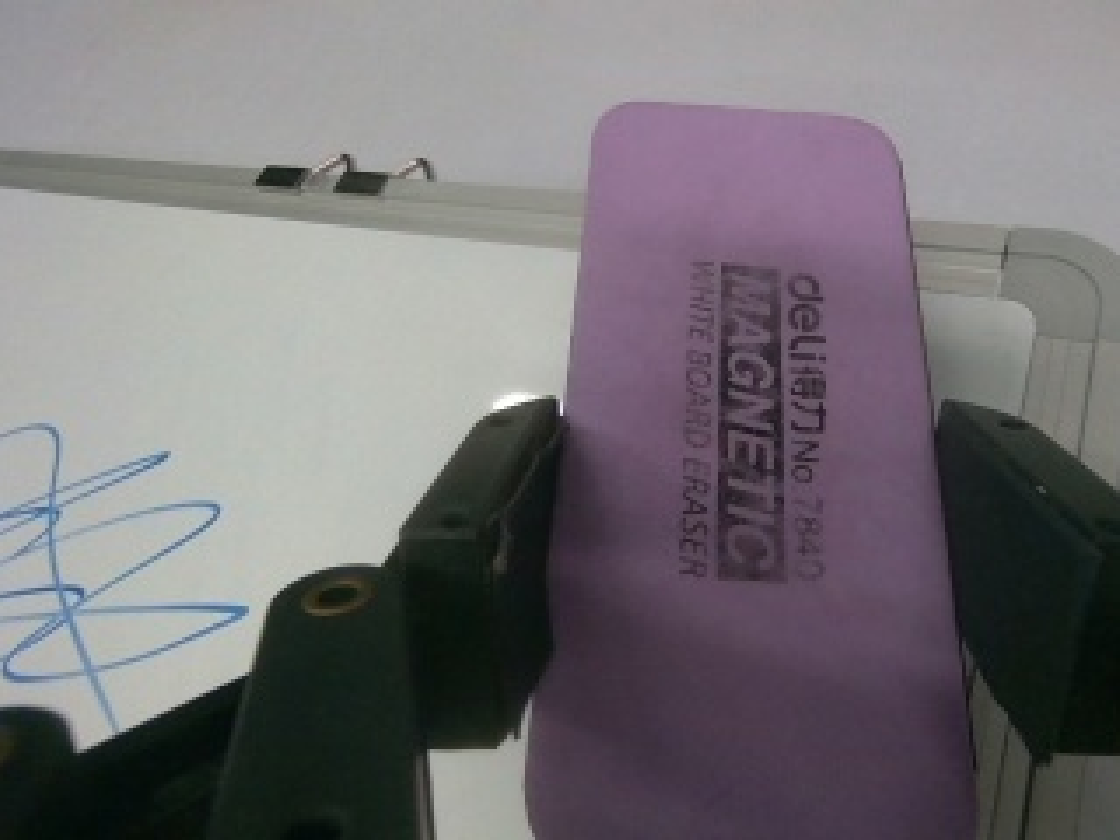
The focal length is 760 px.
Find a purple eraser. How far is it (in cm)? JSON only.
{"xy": [750, 698], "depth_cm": 8.4}
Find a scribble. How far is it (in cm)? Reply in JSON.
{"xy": [5, 575], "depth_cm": 19.4}
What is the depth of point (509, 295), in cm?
19.0
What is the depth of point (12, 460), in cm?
21.4
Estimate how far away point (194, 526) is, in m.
0.184
